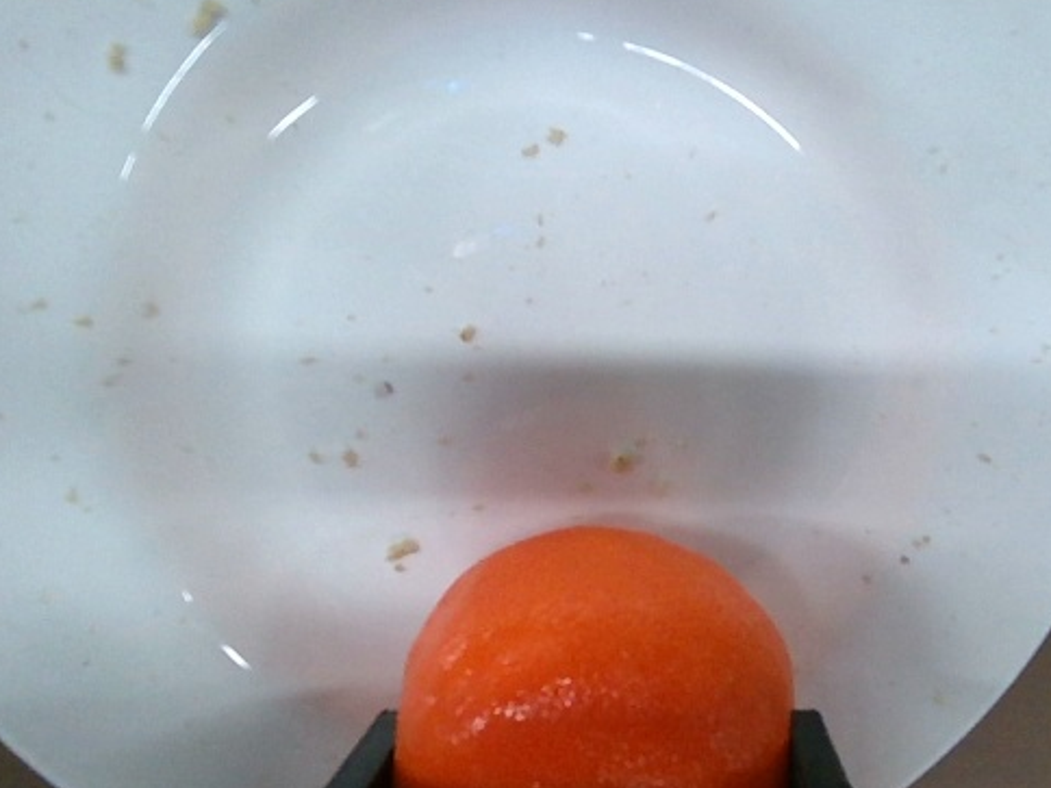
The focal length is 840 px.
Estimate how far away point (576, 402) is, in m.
0.176
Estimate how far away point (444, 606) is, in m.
0.147
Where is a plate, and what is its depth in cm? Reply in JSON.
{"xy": [407, 235], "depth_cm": 15.8}
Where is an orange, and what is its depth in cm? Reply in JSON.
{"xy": [593, 739], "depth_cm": 12.2}
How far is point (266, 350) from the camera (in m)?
0.160
